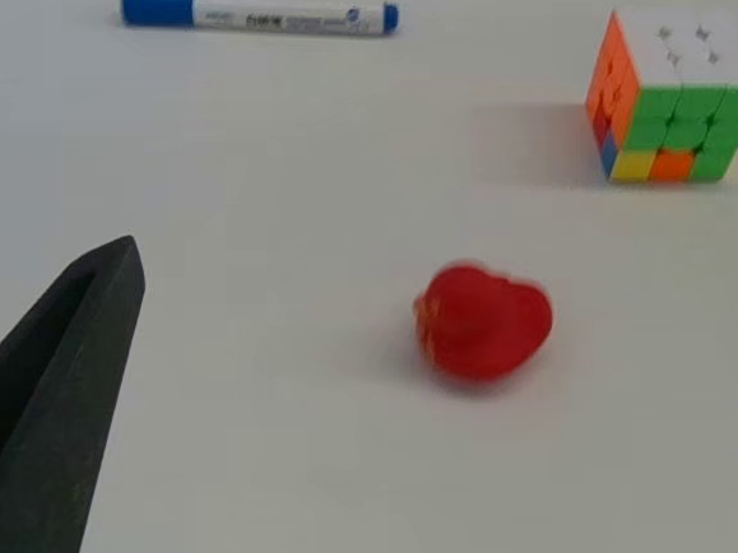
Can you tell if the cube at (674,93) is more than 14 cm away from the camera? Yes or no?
Yes.
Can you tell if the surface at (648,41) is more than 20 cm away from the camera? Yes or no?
Yes.
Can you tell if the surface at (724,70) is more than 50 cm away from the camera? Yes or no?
No.
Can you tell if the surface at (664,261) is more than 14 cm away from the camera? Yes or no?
Yes.
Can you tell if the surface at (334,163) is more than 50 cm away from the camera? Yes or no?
No.
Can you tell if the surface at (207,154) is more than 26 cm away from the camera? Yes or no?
Yes.
